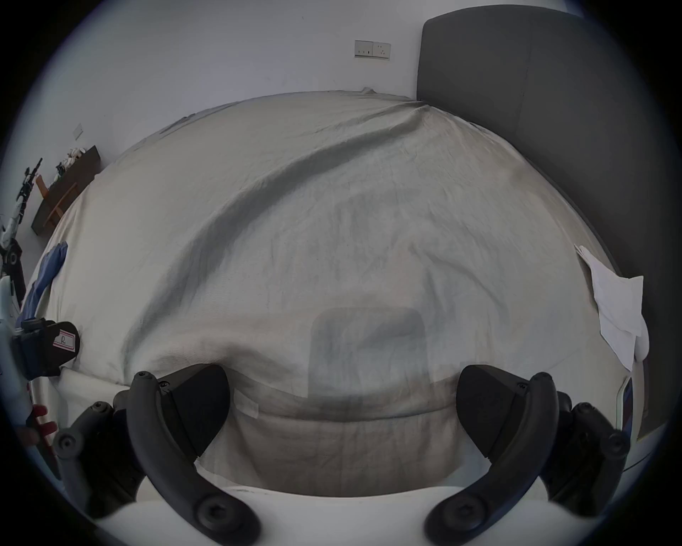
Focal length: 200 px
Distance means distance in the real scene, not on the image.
Operator: Distance, the point at (325, 244) to the point at (471, 221)?
Robot: 0.113 meters
Operator: Which has more distance from the camera: the point at (471, 221) or the point at (349, 394)?
Robot: the point at (471, 221)
Operator: Which of the point at (388, 381) and the point at (409, 177) is at the front, depth-wise?
Robot: the point at (388, 381)
Operator: From the camera, how far is the point at (325, 244)?
Robot: 0.116 meters
Operator: So how far is the point at (349, 394) from the point at (376, 366)?
Robot: 0.016 meters
Operator: Where along the depth axis is the point at (376, 366), counting from the camera?
Robot: 0.079 meters
Operator: Estimate depth: the point at (200, 255).
Robot: 0.109 meters
